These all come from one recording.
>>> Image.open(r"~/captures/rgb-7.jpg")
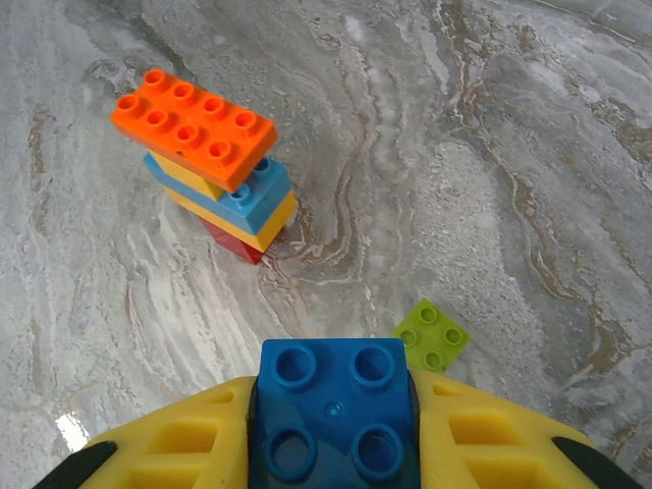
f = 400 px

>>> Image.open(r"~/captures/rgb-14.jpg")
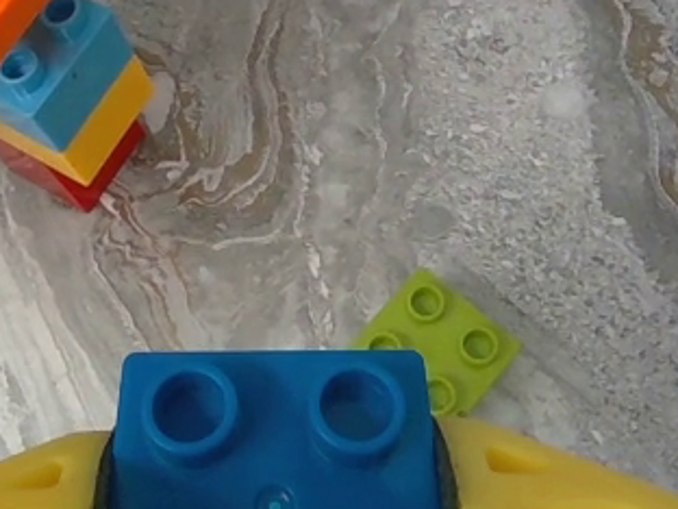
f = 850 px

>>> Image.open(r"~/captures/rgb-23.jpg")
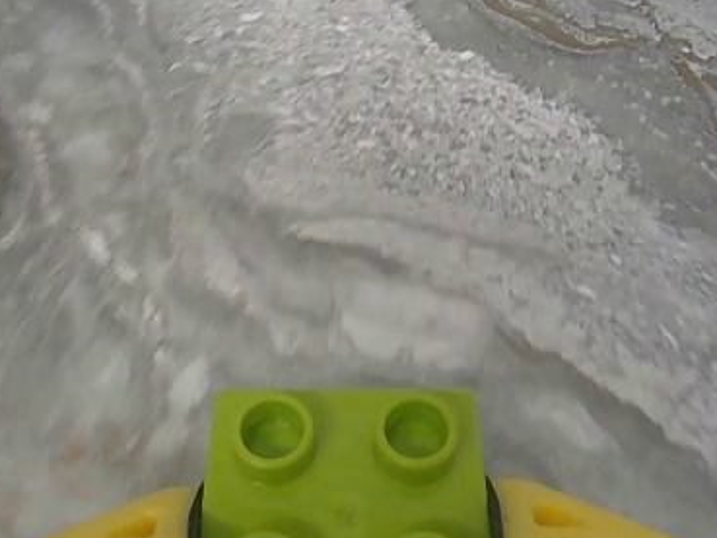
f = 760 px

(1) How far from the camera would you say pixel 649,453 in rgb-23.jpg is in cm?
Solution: It's about 11.8 centimetres away.
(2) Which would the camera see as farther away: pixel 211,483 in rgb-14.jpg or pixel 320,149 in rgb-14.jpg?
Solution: Pixel 320,149 in rgb-14.jpg, I'd say.
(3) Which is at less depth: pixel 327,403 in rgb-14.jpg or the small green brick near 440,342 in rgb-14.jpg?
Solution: Pixel 327,403 in rgb-14.jpg is the nearer one.
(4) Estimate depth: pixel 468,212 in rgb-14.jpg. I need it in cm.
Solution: Estimated at 24.5 centimetres.
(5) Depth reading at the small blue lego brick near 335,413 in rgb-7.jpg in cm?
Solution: It's 7.8 centimetres away.
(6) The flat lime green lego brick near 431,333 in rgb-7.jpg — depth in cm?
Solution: Around 20.2 centimetres.
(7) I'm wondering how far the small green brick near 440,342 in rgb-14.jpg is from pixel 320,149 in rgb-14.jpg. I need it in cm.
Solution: Around 7.3 centimetres.
